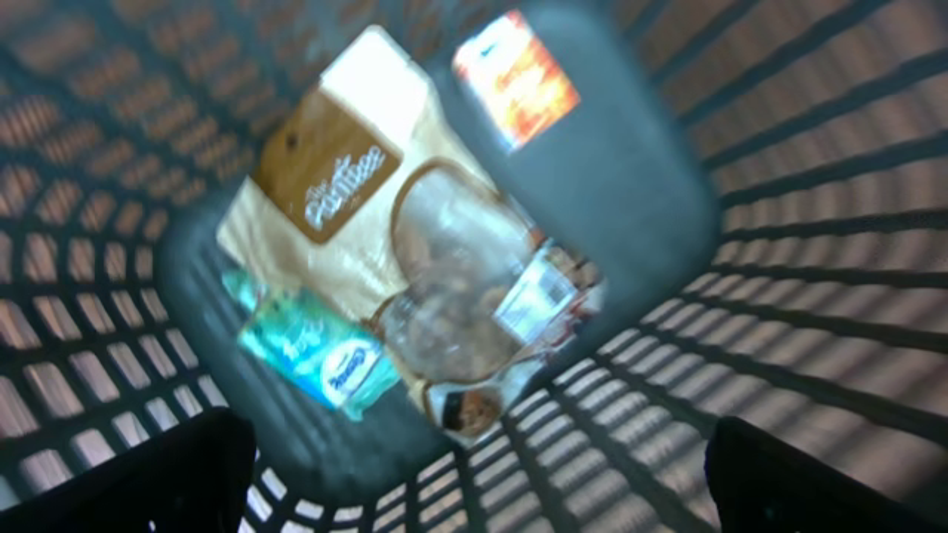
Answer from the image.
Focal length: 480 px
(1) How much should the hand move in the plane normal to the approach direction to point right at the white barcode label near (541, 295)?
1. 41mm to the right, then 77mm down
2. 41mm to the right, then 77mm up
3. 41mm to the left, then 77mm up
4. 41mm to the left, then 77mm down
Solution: 1
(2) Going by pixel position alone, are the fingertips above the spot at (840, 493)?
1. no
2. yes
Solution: 2
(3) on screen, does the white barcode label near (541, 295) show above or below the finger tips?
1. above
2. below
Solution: 1
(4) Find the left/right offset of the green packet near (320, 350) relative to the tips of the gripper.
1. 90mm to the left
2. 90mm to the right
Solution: 1
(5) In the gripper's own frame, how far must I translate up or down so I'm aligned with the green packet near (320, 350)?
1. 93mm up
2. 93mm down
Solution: 2
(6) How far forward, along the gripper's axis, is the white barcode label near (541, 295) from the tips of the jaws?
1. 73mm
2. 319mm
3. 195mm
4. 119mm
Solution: 3
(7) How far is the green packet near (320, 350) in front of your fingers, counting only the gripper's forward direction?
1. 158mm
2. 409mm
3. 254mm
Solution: 1
